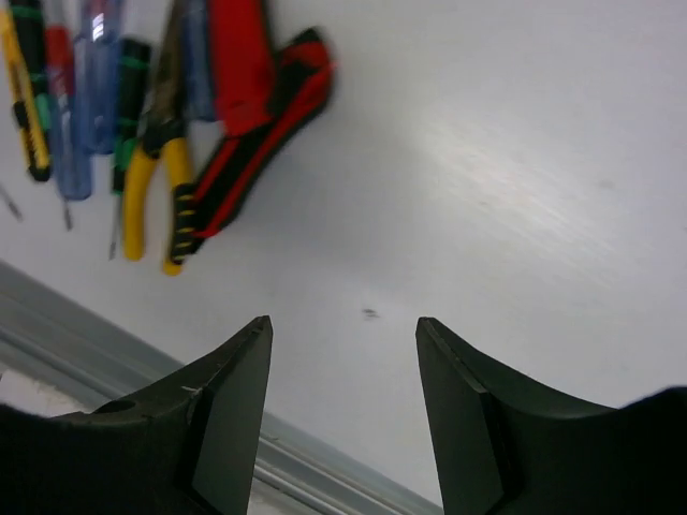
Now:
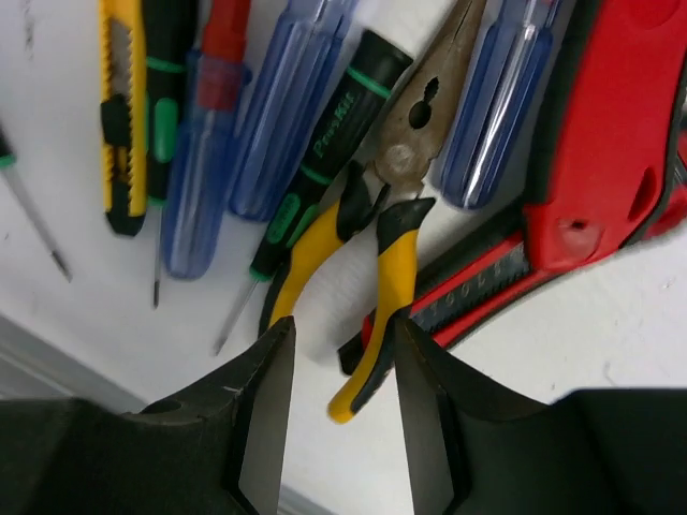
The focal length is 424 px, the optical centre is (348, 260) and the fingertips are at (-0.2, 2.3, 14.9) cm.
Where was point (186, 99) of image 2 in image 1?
[49, 93]
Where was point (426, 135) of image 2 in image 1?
[171, 84]
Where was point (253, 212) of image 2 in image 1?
[101, 149]
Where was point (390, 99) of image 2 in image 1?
[152, 70]
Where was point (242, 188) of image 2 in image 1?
[88, 136]
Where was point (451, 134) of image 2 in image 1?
[185, 81]
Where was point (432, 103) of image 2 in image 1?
[167, 66]
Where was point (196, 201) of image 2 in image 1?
[69, 150]
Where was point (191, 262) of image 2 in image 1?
[74, 186]
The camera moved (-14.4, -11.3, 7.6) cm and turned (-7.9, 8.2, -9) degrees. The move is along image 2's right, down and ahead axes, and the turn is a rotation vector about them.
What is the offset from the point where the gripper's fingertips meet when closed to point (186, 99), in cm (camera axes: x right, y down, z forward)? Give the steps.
In image 1: (49, 93)
Lens distortion: small
Without the rotation = (49, 93) rotated by (7.9, -8.2, 9) degrees = (-41, -67)
Parallax in x = -41 - 186 = -227 px
Pixels from centre = -41 - 348 = -389 px
Depth = (focal length * move right - pixels from centre * move ahead) / parallax = (424 * (-14.4) - (-389) * 7.6) / (-227) = (-6105.6 - (-2956.4)) / (-227) = -3149.2 / (-227) = 13.9 cm
Right of the camera = (x - centre x) * depth / focal length = (186 - 348) * 13.9 / 424 = -5.3 cm
Down from the camera = (y - centre y) * depth / focal length = (99 - 260) * 13.9 / 424 = -5.3 cm
Offset = (right, down, depth) - fingertips = (-5.3, -5.3, 13.9) - (-0.2, 2.3, 14.9) = (-5.1, -7.6, -1.0) cm
If I closed now, would that point be between the fingertips? no
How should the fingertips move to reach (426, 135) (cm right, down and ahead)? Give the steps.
In image 1: (171, 84)
Lens distortion: small
Without the rotation = (171, 84) rotated by (7.9, -8.2, 9) degrees = (117, -41)
Parallax in x = 117 - 426 = -309 px
Pixels from centre = 117 - 348 = -231 px
Depth = (focal length * move right - pixels from centre * move ahead) / parallax = (424 * (-14.4) - (-231) * 7.6) / (-309) = (-6105.6 - (-1755.6)) / (-309) = -4350 / (-309) = 14.1 cm
Right of the camera = (x - centre x) * depth / focal length = (426 - 348) * 14.1 / 424 = 2.6 cm
Down from the camera = (y - centre y) * depth / focal length = (135 - 260) * 14.1 / 424 = -4.2 cm
Offset = (right, down, depth) - fingertips = (2.6, -4.2, 14.1) - (-0.2, 2.3, 14.9) = (2.8, -6.5, -0.8) cm
If I closed now, would that point be between the fingertips? no
